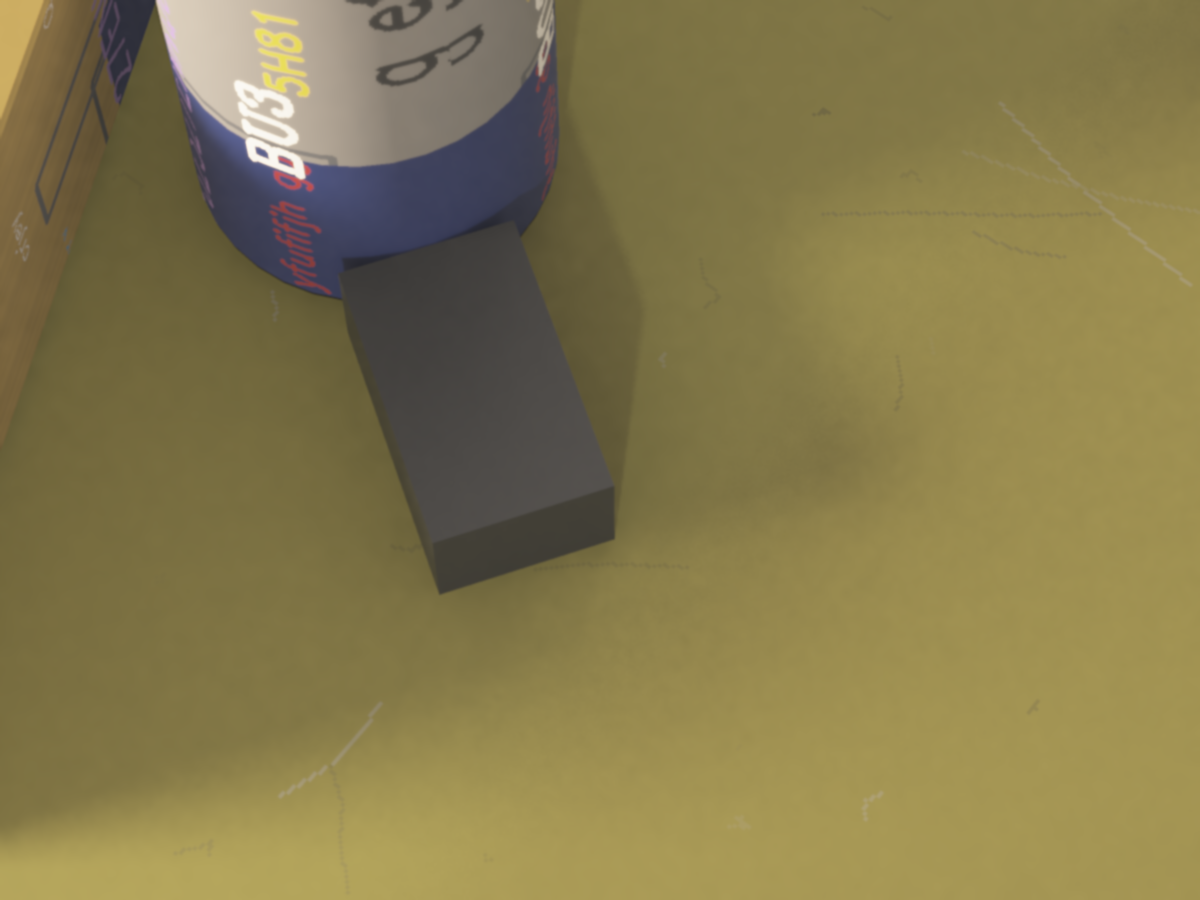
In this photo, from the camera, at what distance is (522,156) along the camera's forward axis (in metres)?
0.581

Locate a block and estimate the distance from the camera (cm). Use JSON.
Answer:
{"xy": [478, 407], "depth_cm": 56.9}

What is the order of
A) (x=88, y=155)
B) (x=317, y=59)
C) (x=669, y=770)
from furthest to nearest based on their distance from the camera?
(x=88, y=155) > (x=669, y=770) > (x=317, y=59)

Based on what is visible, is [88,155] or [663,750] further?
[88,155]

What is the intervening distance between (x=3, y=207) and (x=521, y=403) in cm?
9.2

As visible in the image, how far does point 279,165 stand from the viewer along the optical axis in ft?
1.835

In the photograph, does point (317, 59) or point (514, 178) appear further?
point (514, 178)

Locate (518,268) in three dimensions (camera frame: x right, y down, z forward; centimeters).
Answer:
(-1.4, -3.1, 58.0)

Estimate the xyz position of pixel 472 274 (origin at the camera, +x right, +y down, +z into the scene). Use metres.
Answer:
(-0.022, -0.030, 0.580)

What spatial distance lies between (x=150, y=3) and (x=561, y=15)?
7.6cm

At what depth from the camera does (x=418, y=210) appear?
1.874 feet

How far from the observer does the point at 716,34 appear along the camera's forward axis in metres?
0.626

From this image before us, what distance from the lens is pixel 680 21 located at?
0.628 meters

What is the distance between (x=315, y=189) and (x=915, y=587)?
0.123 metres

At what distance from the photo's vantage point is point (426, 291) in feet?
1.898

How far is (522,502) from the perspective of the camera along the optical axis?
56.2 cm

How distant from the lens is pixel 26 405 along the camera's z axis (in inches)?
23.42

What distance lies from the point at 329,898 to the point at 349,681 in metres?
0.038
